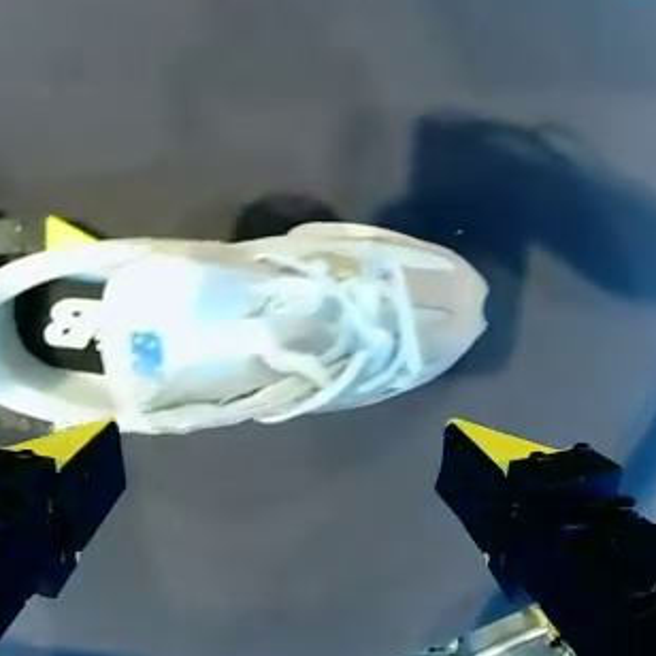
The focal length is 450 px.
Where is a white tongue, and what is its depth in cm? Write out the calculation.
Location: (184, 326)
Edges: (101, 332), (333, 332)
Size in the image = 333 − 101 = 232 px
True size ≈ 10.0 cm
Depth = focal length × true size / size in the image = 450 × 10.0 / 232 = 19.4 cm
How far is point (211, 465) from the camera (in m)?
0.278
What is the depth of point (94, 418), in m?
0.195
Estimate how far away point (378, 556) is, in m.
0.293
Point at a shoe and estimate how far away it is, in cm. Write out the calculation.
Location: (326, 316)
Edges: (206, 243), (221, 423)
Size in the image = √((221 − 206)² + (423 − 243)²) = 181 px
True size ≈ 7.8 cm
Depth = focal length × true size / size in the image = 450 × 7.8 / 181 = 19.4 cm
